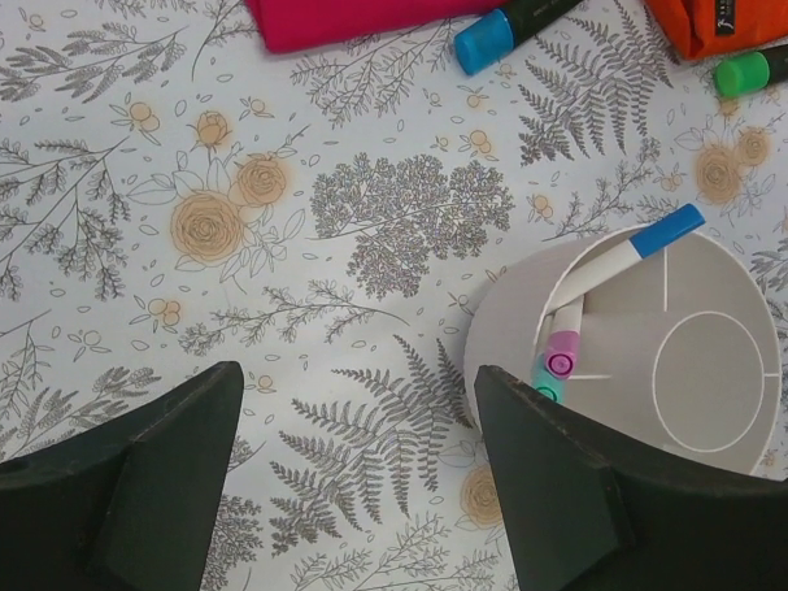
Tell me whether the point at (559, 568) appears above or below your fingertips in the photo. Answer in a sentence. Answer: In the photo, the point at (559, 568) is below the fingertips.
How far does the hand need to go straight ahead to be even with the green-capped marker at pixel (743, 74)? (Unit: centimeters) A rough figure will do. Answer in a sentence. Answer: Looking down the gripper's axis, the fingertips are behind the green-capped marker at pixel (743, 74) by 28 cm.
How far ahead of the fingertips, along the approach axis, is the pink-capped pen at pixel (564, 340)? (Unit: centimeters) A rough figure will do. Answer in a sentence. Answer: The approach depth from the fingertips to the pink-capped pen at pixel (564, 340) is about 5 cm.
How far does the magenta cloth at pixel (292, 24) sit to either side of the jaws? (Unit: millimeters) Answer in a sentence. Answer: The TCP must translate sideways to align with the magenta cloth at pixel (292, 24), by 39 mm left.
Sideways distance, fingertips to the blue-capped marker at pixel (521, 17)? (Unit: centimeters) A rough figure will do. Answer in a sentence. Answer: In the left-right direction, the blue-capped marker at pixel (521, 17) is displaced from the claw by 10 cm right.
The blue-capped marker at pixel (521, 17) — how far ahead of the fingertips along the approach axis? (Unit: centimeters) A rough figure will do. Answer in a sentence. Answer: The approach-axis offset between the TCP and the blue-capped marker at pixel (521, 17) is 26 cm.
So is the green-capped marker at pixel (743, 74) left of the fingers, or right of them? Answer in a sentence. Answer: To grasp the green-capped marker at pixel (743, 74), the jaws have to slide right.
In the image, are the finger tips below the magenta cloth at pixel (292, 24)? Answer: Yes.
